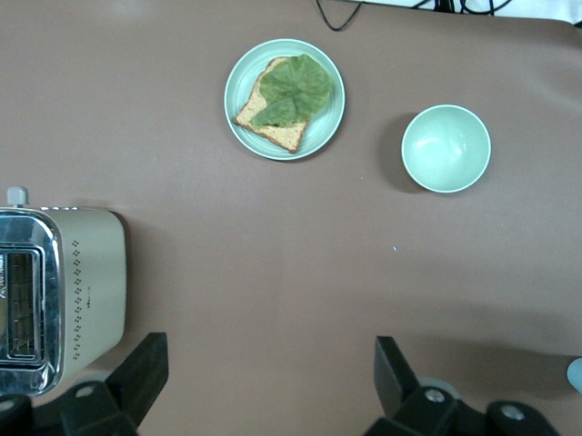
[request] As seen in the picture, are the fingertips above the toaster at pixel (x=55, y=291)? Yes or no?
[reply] No.
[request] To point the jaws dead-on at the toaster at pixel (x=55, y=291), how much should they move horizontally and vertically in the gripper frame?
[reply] Left: 30.1 centimetres and down: 5.3 centimetres.
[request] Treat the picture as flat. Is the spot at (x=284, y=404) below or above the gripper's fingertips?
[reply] Below.
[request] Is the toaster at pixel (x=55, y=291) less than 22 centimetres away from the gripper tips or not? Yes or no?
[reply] No.
